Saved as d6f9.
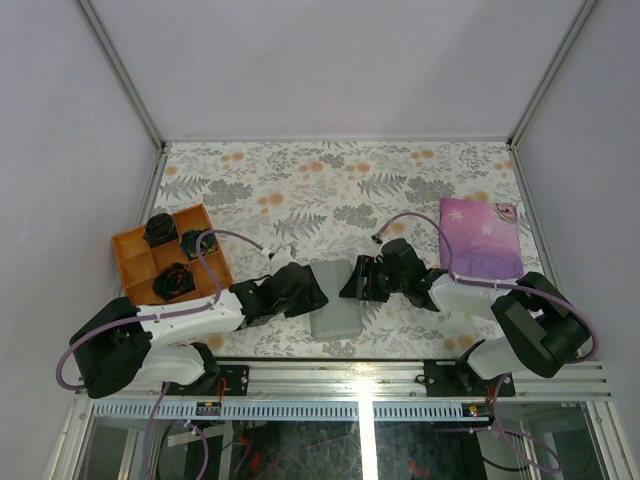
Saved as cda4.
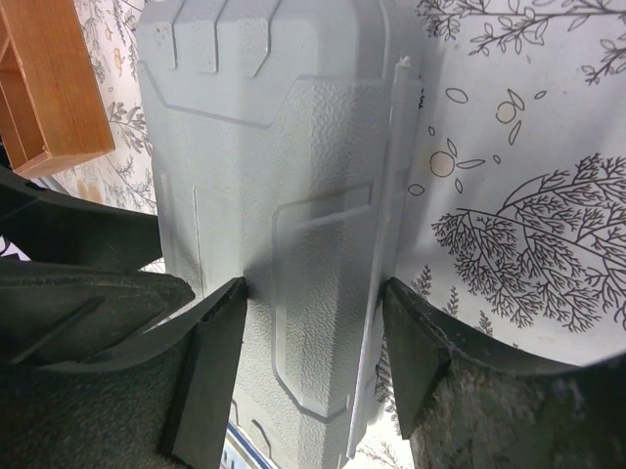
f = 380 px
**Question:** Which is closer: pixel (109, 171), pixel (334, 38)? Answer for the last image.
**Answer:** pixel (334, 38)

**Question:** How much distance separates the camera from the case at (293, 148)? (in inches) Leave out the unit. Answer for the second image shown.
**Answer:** 4.3

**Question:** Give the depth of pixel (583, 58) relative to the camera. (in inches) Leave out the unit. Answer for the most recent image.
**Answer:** 3.8

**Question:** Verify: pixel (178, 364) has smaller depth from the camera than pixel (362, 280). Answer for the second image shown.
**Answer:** yes

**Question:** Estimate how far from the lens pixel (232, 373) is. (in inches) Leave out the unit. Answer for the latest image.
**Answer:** 4.8

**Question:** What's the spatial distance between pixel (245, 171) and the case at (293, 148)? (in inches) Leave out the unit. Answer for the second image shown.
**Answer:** 1.0

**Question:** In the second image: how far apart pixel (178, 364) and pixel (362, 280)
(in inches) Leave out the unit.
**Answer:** 2.6

